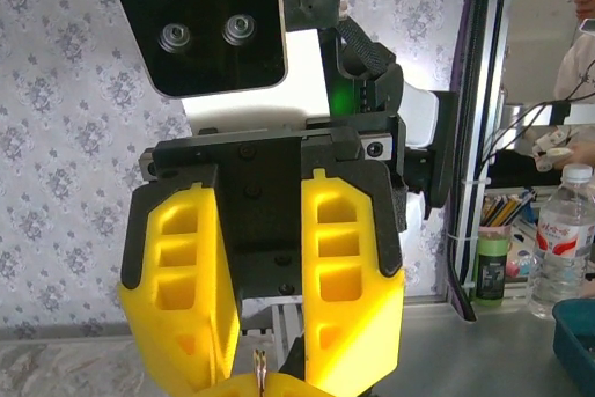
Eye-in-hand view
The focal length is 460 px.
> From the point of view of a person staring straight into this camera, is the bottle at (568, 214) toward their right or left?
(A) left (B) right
A
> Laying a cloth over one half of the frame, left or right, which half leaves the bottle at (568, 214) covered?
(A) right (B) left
A
